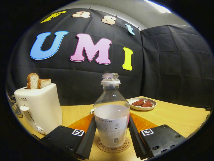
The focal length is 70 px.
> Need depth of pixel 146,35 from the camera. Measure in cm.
about 89.2 cm
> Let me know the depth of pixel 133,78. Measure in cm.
about 80.4 cm
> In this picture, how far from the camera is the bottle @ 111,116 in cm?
about 9.2 cm
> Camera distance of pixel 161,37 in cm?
about 67.5 cm
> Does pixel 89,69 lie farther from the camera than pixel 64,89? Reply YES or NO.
YES
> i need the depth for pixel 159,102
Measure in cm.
about 44.3 cm
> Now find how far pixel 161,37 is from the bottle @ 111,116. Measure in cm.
about 130.4 cm
